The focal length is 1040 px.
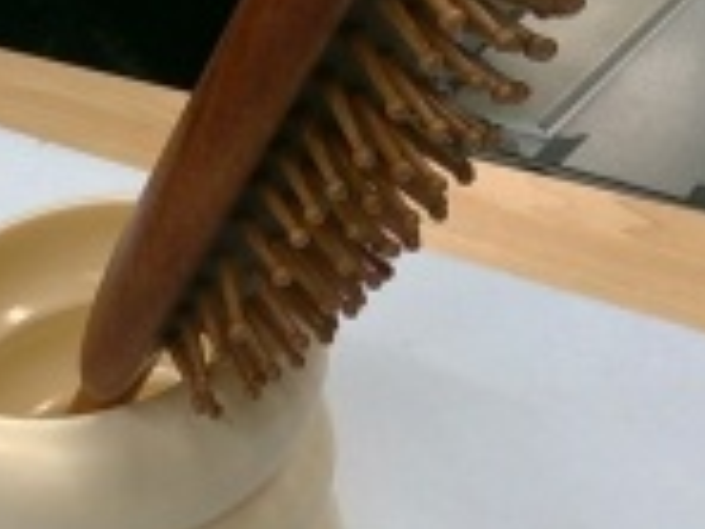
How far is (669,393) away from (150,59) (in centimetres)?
123.1

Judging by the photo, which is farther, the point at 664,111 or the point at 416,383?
the point at 664,111

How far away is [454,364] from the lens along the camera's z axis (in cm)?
34.9

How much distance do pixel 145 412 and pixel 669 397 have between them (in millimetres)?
196

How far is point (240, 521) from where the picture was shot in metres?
0.217

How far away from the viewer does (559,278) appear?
41.5 centimetres

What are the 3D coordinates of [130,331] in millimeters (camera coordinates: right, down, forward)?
(-37, 11, 171)

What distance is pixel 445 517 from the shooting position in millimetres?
297

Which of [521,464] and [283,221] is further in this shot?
[521,464]

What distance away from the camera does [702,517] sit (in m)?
0.295

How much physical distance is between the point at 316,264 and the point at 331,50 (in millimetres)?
35

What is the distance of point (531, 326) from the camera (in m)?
0.365

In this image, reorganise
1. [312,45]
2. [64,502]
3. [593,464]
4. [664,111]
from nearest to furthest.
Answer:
[312,45]
[64,502]
[593,464]
[664,111]

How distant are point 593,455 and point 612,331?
0.192 ft

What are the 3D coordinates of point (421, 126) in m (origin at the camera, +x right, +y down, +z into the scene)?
(0.009, -0.019, 0.148)

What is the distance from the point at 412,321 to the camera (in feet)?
1.210

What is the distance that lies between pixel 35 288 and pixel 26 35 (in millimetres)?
1307

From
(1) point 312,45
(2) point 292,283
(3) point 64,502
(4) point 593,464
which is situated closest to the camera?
(1) point 312,45

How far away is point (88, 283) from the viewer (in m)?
0.258

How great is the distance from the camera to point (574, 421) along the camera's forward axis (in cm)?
32.6

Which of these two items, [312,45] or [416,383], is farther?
[416,383]

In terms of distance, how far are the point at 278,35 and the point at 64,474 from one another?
9.8 cm

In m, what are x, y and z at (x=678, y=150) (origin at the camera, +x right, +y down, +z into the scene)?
(0.543, -0.193, 1.839)
